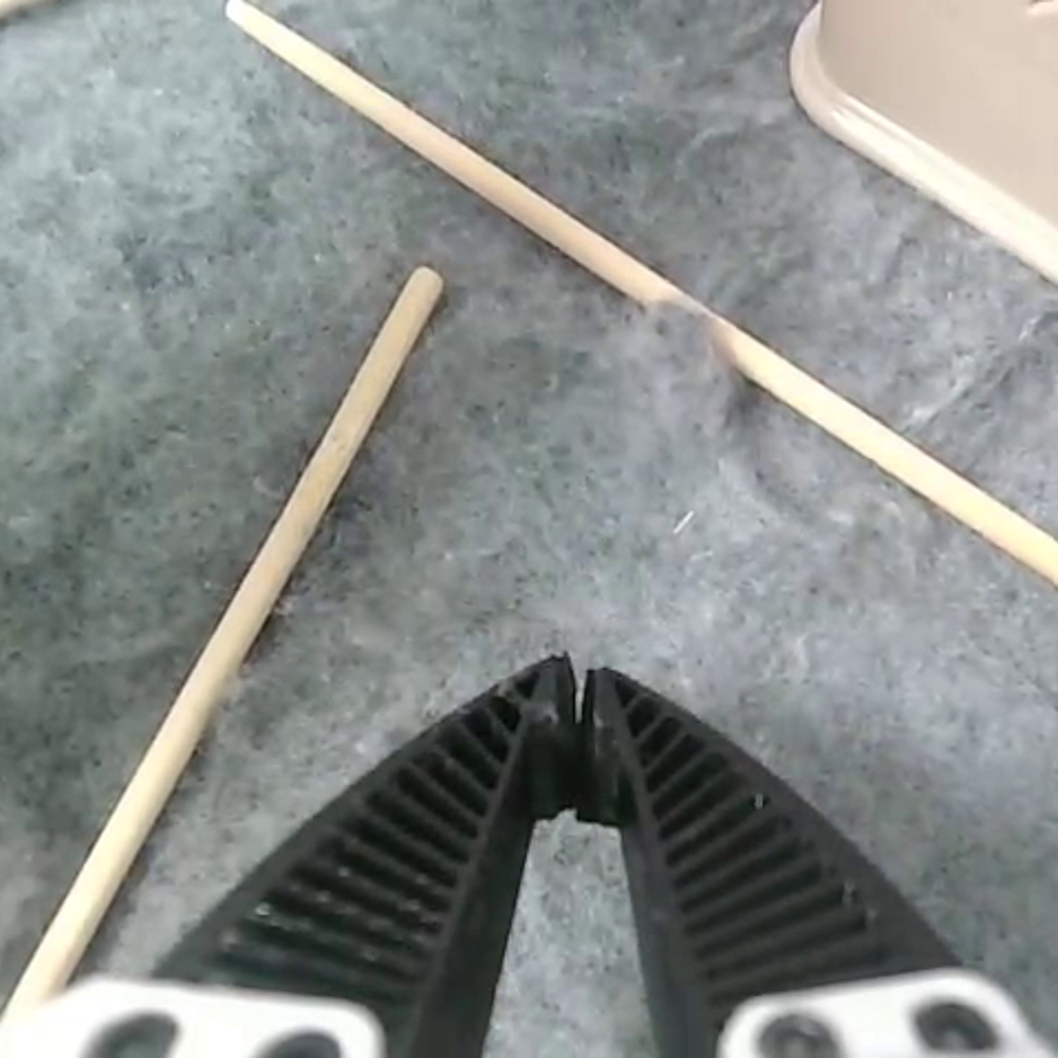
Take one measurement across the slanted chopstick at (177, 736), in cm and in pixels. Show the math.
Actual size ~ 12.9 cm
Edges: (24, 1014), (435, 274)
Size in pixels = sqrt((435 - 24)**2 + (1014 - 274)**2) = 846 px
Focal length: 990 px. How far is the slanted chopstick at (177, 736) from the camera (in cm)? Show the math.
Depth = focal length * actual size / size in pixels = 990 * 12.9 / 846 = 15.1 cm
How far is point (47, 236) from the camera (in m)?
0.180
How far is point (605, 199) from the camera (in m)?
0.179
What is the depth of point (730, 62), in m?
0.186
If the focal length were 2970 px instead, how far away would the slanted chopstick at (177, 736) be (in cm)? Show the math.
Depth = focal length * actual size / size in pixels = 2970 * 12.9 / 846 = 45.3 cm
